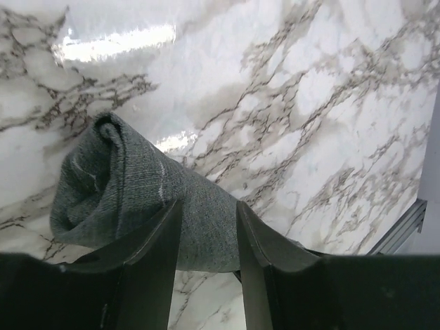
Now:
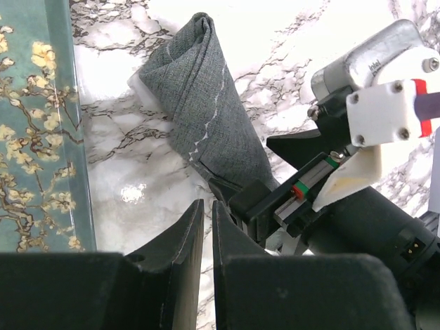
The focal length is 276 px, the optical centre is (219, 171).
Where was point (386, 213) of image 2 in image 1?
moved
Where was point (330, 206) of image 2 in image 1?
out of view
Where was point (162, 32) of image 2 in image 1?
[87, 84]
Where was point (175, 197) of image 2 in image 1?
hidden
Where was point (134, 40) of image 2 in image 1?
[40, 106]
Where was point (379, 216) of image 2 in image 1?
moved
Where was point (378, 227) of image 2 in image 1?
out of view
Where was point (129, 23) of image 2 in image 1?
[26, 82]
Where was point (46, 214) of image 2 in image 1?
out of view
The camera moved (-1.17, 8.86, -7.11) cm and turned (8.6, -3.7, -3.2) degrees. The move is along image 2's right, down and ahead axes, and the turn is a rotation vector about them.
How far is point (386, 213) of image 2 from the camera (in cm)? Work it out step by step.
Match in image 1: it moved, so can't triangulate
Depth ≈ 15.3 cm
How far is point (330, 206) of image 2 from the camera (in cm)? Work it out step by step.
Match in image 1: out of view, so can't triangulate
Depth ≈ 16.3 cm
